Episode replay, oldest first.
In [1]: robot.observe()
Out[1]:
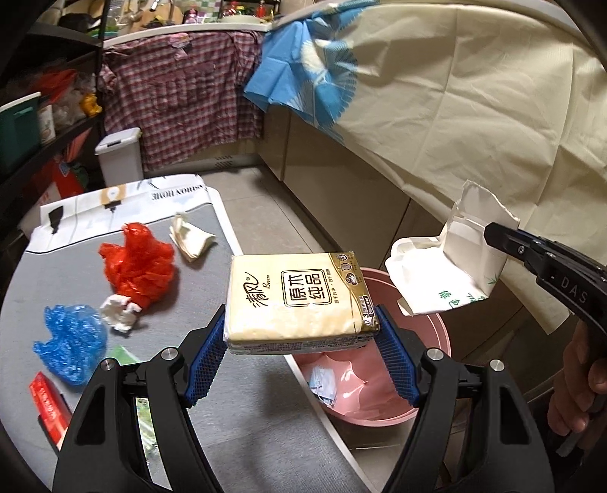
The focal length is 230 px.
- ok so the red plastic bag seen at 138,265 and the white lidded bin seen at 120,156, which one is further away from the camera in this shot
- the white lidded bin
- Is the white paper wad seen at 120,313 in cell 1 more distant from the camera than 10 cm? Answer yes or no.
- yes
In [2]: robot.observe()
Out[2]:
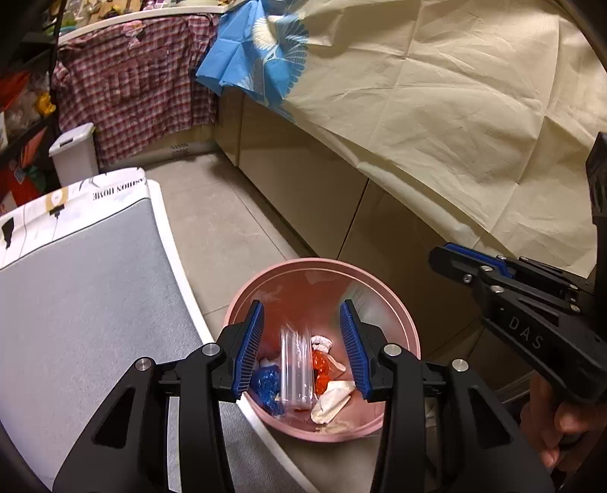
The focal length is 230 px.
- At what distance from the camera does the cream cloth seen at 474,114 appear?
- 17.1 cm
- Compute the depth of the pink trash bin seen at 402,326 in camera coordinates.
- 29.7 cm
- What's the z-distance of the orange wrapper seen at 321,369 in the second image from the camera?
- 40.0 cm
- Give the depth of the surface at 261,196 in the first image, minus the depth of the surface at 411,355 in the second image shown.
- 96.8 cm
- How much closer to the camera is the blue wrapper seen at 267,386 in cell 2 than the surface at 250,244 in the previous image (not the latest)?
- 44.4 cm
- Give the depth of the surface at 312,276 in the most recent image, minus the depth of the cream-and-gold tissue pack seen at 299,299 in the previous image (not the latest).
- 24.8 cm
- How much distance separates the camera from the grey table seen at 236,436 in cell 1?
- 14.2 cm
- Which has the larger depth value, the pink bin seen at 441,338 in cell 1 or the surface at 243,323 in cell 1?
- the pink bin seen at 441,338 in cell 1
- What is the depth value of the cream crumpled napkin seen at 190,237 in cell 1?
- 28.2 cm
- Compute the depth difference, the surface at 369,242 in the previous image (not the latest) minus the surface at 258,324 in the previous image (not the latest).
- 47.1 cm
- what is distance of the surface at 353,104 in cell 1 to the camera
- 40.5 cm
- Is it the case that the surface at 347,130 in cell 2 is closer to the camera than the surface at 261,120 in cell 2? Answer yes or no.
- yes
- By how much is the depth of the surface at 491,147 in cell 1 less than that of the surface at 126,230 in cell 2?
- 4.5 cm
